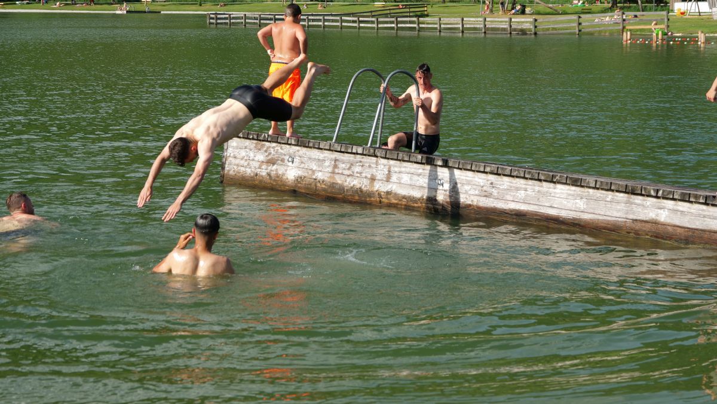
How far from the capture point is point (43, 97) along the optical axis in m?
27.6

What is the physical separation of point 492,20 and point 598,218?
1892 inches

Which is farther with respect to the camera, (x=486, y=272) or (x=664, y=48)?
(x=664, y=48)

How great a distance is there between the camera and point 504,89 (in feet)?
98.0

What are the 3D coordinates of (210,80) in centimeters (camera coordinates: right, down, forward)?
(-561, -459, 3303)

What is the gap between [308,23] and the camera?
66.2 meters

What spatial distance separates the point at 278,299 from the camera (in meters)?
9.77

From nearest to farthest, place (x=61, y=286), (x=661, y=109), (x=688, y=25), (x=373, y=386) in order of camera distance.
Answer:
(x=373, y=386), (x=61, y=286), (x=661, y=109), (x=688, y=25)

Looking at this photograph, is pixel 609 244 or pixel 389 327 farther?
pixel 609 244

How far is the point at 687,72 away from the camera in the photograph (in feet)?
110

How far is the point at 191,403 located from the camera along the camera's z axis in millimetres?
7250

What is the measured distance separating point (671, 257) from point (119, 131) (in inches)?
570

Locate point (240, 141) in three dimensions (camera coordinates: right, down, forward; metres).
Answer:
(-2.12, -1.08, 15.70)

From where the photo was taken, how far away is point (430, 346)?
837 cm

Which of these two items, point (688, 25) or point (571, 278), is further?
point (688, 25)

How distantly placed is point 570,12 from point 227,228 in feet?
194

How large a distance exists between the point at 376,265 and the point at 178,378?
383 cm

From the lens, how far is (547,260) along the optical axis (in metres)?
11.3

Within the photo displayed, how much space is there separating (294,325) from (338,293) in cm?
109

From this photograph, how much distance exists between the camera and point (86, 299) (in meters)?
9.73

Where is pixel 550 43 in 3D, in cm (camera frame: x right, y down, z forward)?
(1075, -884, 4894)

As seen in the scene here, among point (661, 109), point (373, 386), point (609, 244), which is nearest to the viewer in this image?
point (373, 386)

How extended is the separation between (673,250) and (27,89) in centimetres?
2377
